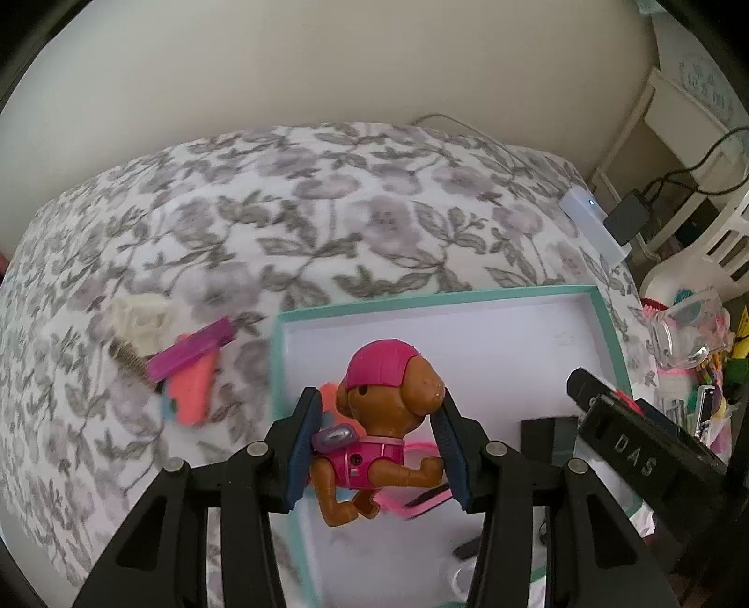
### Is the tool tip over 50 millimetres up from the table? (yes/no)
yes

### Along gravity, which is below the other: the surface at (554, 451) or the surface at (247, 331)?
the surface at (247, 331)

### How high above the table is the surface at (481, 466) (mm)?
128 millimetres

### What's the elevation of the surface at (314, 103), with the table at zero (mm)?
21 millimetres

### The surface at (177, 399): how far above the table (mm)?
19 millimetres

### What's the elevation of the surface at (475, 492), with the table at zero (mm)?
133 millimetres

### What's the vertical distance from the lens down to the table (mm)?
207 millimetres

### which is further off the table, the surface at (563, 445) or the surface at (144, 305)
the surface at (563, 445)

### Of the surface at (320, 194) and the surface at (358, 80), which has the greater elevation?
the surface at (358, 80)

